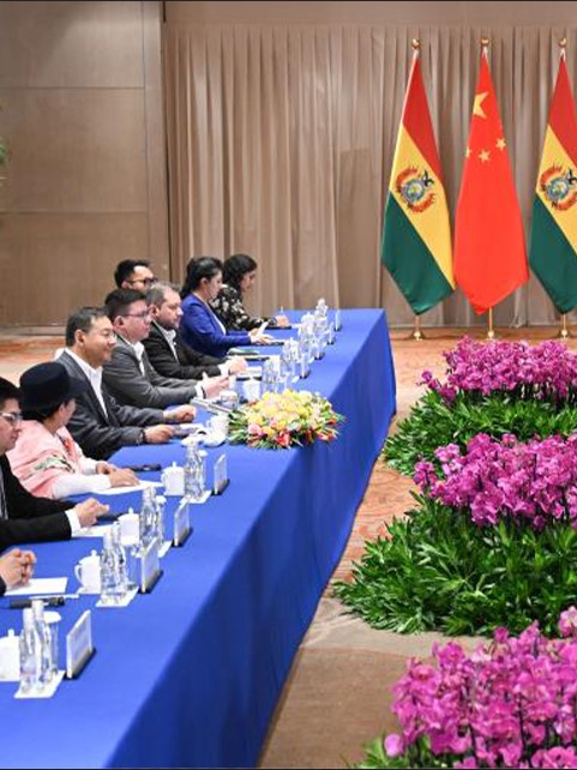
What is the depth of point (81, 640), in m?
4.168
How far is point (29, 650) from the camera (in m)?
4.004
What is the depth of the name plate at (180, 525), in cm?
548.4
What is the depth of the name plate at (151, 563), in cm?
492.2
